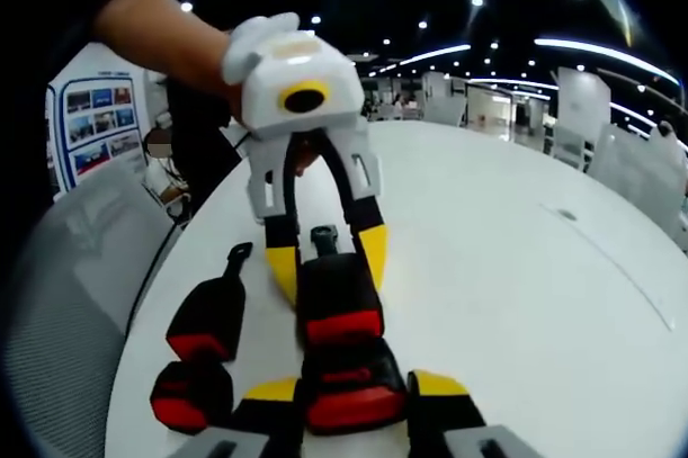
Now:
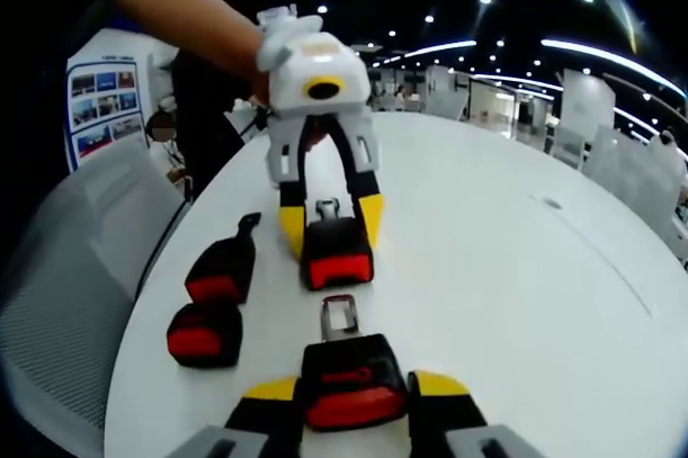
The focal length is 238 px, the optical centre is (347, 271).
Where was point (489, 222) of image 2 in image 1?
[505, 245]
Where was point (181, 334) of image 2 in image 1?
[165, 403]
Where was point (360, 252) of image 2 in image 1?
[364, 305]
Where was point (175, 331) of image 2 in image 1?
[157, 398]
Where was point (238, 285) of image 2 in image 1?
[223, 342]
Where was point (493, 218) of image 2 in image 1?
[510, 240]
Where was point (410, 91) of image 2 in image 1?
[407, 99]
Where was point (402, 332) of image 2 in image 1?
hidden
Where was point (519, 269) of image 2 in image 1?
[542, 302]
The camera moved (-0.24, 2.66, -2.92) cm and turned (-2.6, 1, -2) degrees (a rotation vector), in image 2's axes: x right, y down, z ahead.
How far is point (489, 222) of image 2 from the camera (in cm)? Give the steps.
In image 1: (505, 245)
Lens distortion: too large to triangulate
Estimated depth ≈ 24.0 cm
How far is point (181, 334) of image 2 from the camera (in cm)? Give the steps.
In image 1: (165, 403)
Lens distortion: too large to triangulate
Estimated depth ≈ 11.9 cm
